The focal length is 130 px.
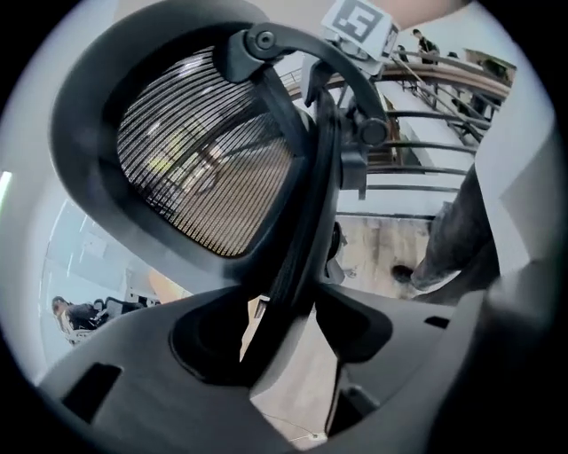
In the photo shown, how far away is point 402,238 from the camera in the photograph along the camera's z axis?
0.812 metres

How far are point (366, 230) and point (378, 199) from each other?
0.280 meters

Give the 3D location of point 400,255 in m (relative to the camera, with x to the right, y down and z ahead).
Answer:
(0.866, 0.237, 0.775)

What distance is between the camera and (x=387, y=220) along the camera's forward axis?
92.7 centimetres

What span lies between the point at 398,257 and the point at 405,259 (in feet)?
0.162

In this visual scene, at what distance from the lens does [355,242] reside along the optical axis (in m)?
0.997

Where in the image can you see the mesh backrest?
(205, 152)

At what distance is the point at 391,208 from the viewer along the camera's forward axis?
2.961 feet

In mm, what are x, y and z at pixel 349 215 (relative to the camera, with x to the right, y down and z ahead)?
(606, -69, 1132)

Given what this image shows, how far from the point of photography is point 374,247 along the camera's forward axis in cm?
90.0

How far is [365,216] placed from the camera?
3.432 ft

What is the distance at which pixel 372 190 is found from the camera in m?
0.929

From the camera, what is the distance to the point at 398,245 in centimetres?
81.2
